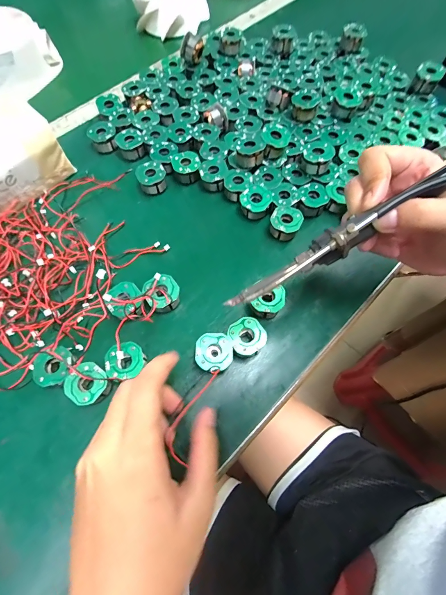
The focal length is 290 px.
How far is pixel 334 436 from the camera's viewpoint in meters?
0.408

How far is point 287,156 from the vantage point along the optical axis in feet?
1.089

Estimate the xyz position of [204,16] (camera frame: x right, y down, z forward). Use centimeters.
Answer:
(-3.0, -44.9, 47.4)

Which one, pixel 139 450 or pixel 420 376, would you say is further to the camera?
pixel 420 376

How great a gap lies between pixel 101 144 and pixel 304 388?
1.002 m

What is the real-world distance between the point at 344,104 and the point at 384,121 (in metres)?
0.060

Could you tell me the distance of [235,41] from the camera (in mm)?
391

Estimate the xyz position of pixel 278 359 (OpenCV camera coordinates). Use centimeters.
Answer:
(4.8, 5.5, 25.7)

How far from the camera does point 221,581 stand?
333 mm

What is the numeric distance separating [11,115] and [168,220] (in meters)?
0.165

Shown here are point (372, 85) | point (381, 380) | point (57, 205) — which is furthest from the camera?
point (381, 380)

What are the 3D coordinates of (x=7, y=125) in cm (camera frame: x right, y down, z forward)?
(-19.7, -15.7, 27.0)

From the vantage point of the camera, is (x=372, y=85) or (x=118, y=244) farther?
(x=372, y=85)

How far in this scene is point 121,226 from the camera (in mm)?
318

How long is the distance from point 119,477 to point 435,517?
27.5 cm

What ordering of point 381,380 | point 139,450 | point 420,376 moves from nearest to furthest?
point 139,450 < point 420,376 < point 381,380

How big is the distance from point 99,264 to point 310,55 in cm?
40.4

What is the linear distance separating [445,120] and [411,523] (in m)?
0.436

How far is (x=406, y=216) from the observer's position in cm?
16.7

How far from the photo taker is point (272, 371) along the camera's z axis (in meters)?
0.253

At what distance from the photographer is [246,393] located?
0.248 meters

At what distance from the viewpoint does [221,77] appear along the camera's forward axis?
38.7cm

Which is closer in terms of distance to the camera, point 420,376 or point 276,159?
point 276,159
